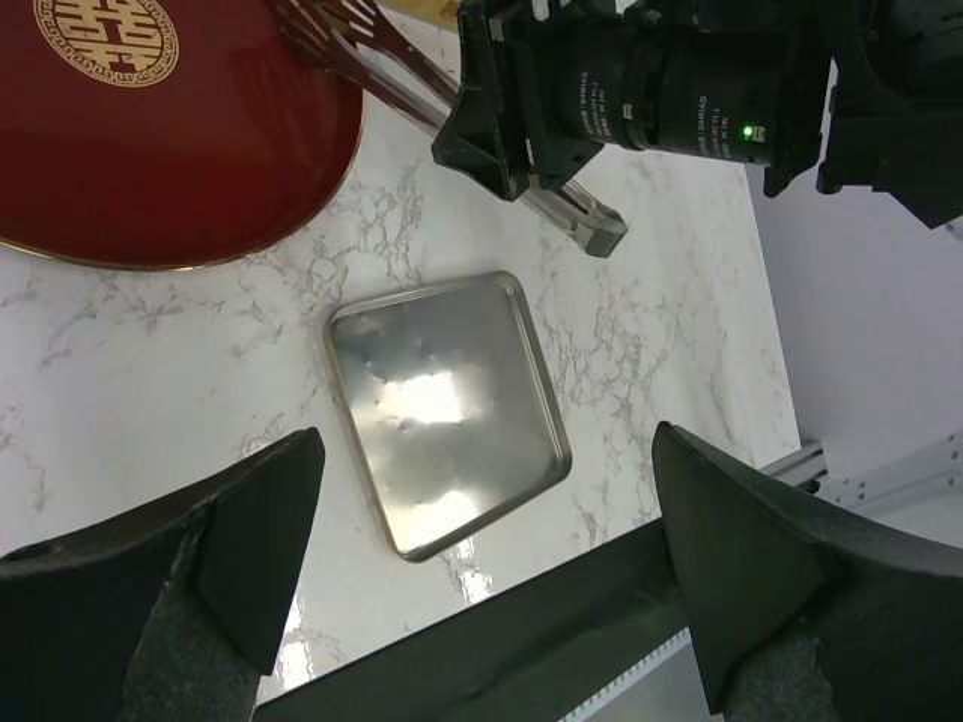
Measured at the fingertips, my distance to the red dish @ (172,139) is 31.4 cm.
